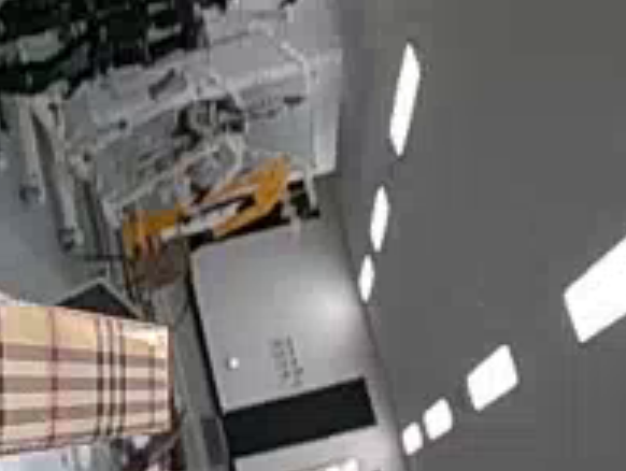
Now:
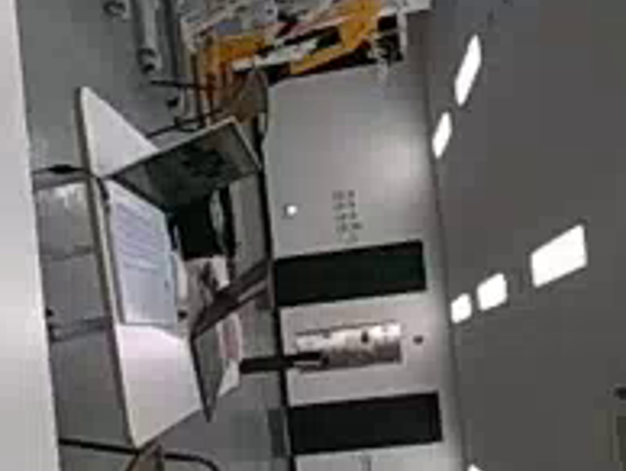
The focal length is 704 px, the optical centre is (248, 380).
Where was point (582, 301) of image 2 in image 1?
[523, 418]
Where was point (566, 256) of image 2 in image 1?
[498, 376]
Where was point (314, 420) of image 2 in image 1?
out of view
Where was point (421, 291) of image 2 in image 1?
[371, 427]
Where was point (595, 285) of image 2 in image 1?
[531, 401]
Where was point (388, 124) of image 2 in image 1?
[314, 274]
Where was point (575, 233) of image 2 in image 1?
[502, 354]
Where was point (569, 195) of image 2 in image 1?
[488, 318]
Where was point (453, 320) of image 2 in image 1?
[407, 452]
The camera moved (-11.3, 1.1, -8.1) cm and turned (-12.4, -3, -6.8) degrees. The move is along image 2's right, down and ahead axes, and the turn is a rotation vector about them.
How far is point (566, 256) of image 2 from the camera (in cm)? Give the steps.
Match in image 1: (498, 376)
Lens distortion: small
Without the rotation = (498, 376) rotated by (12.4, 3, 6.8) degrees = (554, 253)
Shift in x = 554 - 566 = -12 px
Pixels from centre = 554 - 248 = 306 px
Depth = (focal length × move right - pixels from centre × move ahead) / shift = (704 × (-11.3) - 306 × (-8.1)) / (-12) = (-7955.2 - (-2478.6)) / (-12) = -5476.6 / (-12) = 456.4 cm
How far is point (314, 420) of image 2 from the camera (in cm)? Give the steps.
Match in image 1: out of view, so can't triangulate
Depth by eye ≈ 787.3 cm
